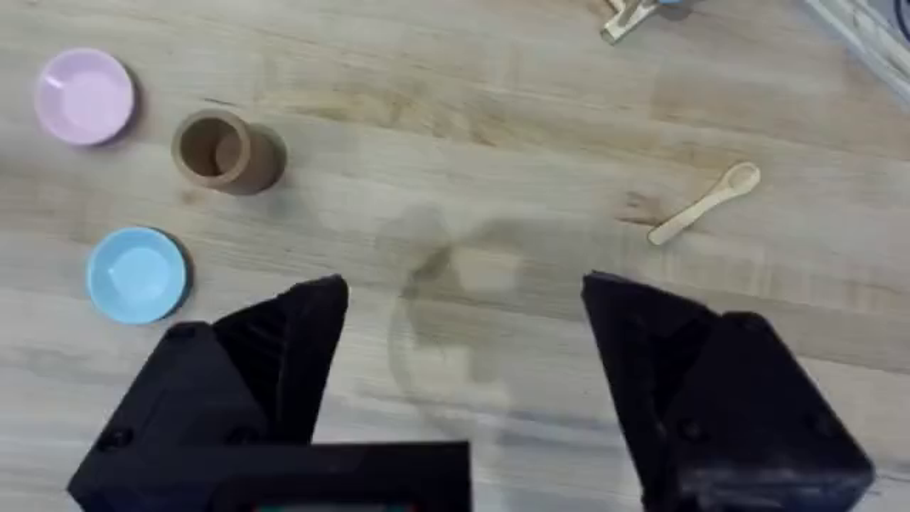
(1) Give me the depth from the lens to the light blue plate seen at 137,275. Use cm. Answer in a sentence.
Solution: From where the picture was taken, the light blue plate seen at 137,275 is about 42.9 cm away.
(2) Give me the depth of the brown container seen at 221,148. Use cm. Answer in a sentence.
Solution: From where the picture was taken, the brown container seen at 221,148 is about 42.2 cm away.
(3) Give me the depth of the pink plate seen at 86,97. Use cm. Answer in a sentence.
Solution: From where the picture was taken, the pink plate seen at 86,97 is about 43.0 cm away.
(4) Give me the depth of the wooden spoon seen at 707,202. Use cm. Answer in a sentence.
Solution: From where the picture was taken, the wooden spoon seen at 707,202 is about 44.3 cm away.
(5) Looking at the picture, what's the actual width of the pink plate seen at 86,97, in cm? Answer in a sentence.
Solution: To grasp the pink plate seen at 86,97, the gripper must open about 8.4 cm.
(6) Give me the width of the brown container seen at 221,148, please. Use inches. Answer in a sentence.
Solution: The true width of the brown container seen at 221,148 is 2.2 in.
